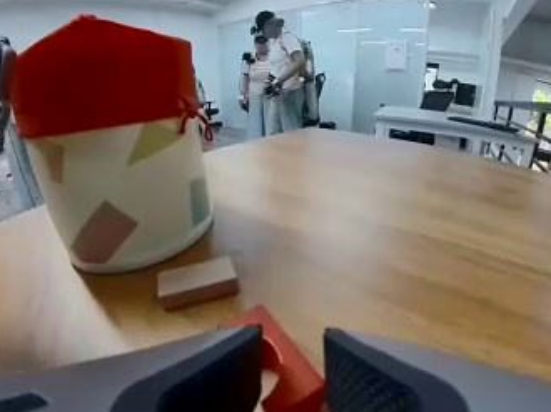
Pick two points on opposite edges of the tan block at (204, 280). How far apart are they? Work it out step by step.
Physical size ≈ 5.9 cm
Endpoints: (157, 293), (235, 273)
Size in the image = sqrt((235 - 157)^2 + (293 - 273)^2) = 81 px
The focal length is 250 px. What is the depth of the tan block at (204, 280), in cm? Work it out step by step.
Distance = focal length * physical size / size in the image = 250 * 5.9 / 81 = 18.2 cm
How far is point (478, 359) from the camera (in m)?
0.128
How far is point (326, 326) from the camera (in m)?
0.161
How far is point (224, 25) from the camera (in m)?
4.504
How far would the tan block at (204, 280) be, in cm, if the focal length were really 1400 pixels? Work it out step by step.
Distance = focal length * physical size / size in the image = 1400 * 5.9 / 81 = 102.0 cm
